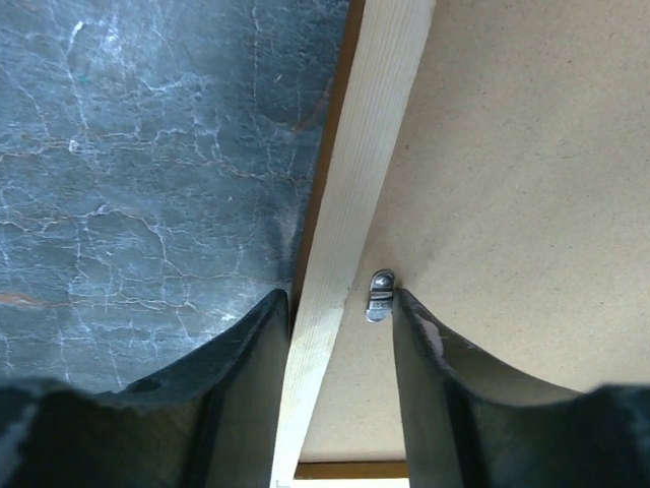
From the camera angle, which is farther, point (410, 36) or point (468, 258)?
point (468, 258)

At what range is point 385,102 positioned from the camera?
0.108 metres

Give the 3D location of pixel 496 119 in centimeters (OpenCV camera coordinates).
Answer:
(4.7, -3.4, 11.8)

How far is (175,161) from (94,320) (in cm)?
7.3

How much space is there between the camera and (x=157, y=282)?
5.91 inches

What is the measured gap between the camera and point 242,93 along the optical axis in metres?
0.114

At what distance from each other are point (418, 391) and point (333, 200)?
0.186 feet

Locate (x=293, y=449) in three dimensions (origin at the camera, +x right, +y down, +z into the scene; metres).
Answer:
(-0.014, 0.091, 0.193)

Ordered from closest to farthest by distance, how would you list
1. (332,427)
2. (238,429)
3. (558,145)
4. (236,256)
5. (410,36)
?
(238,429), (410,36), (558,145), (236,256), (332,427)

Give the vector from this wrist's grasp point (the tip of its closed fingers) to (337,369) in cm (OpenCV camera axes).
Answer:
(0.1, 3.2, 3.0)

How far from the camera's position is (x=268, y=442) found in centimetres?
10.4

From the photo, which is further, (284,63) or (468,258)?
(468,258)

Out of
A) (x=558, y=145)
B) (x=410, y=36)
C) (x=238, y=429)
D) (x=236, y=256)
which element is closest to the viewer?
(x=238, y=429)

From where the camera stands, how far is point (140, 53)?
10.7cm

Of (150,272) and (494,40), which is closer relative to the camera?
(494,40)

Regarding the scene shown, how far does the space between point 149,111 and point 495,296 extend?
5.10 inches

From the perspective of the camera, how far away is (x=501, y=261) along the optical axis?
0.151m

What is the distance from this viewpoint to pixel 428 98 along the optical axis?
0.114 meters

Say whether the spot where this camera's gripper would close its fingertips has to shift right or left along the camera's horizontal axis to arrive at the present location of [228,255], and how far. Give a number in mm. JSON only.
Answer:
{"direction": "left", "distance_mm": 36}

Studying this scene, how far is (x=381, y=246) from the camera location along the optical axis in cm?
14.3

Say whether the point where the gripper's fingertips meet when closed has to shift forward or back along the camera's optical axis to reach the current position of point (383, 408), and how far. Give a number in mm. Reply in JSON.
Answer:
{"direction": "forward", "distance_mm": 48}

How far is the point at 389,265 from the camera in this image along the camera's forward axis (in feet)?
0.486

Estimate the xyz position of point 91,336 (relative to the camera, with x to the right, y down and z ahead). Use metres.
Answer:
(-0.085, 0.033, 0.163)

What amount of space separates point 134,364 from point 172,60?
0.119 m

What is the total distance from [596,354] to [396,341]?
119 millimetres

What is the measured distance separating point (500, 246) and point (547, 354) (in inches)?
2.77

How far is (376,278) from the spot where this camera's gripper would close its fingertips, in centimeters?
1.5
